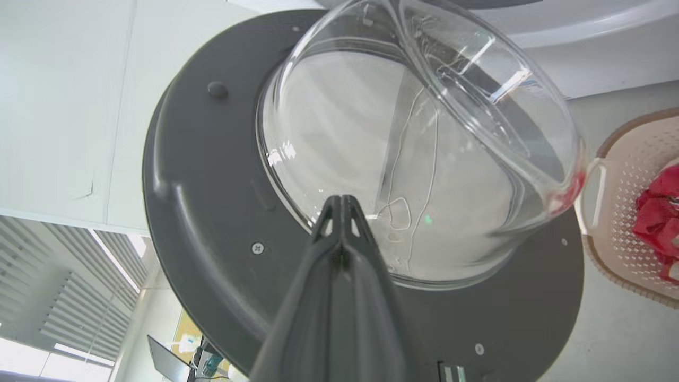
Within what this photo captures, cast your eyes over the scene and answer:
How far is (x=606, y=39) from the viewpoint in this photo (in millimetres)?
335

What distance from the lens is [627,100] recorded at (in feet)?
1.488

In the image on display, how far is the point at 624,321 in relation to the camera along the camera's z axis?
1.374 feet

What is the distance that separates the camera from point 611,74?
1.366ft

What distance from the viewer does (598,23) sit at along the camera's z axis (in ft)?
1.032

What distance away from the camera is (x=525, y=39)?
1.260 feet

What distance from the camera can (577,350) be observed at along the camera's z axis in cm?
47.4

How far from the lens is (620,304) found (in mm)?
428

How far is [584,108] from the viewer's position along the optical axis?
525 millimetres
